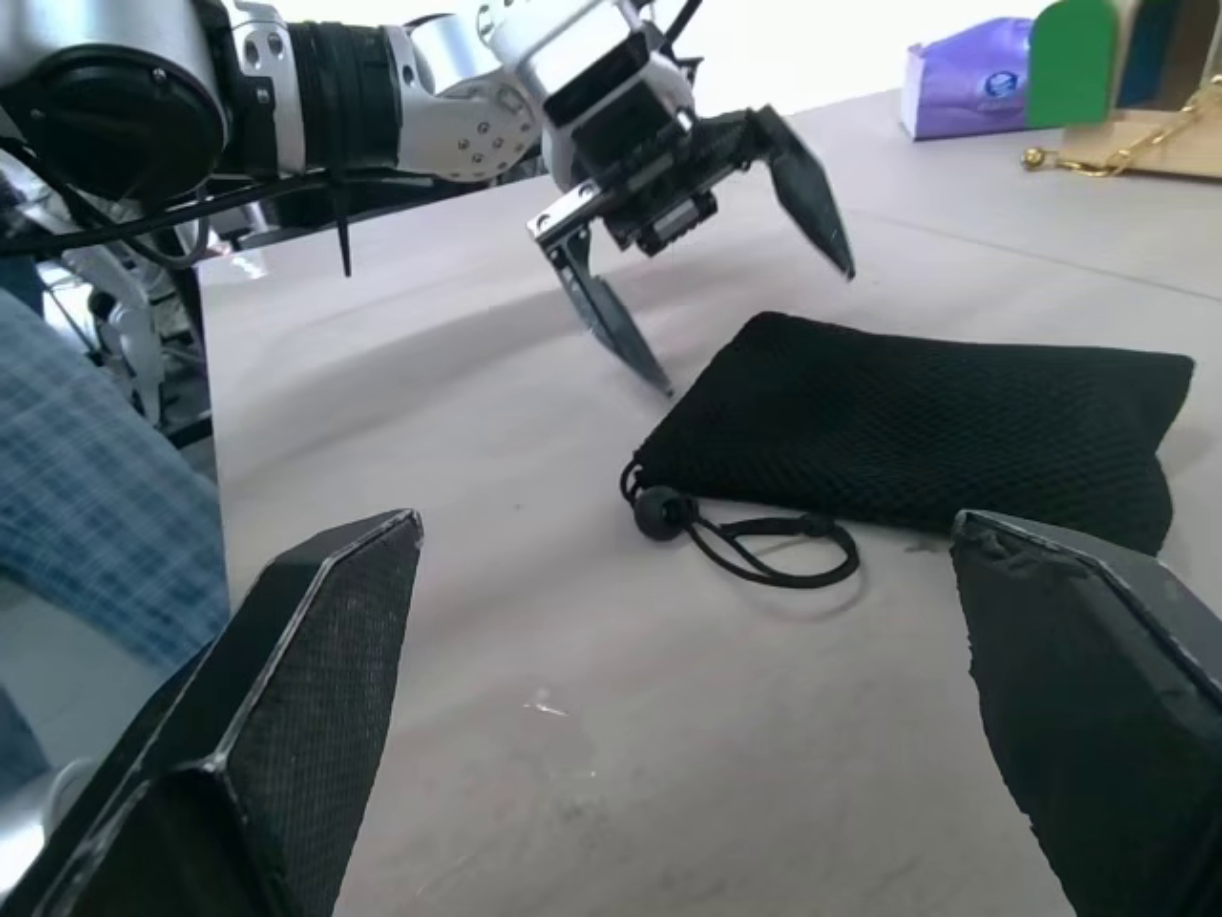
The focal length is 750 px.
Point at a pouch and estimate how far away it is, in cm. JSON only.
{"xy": [936, 430], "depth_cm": 22.9}
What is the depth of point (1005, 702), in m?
0.08
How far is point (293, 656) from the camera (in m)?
0.07
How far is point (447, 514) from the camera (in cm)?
25.1
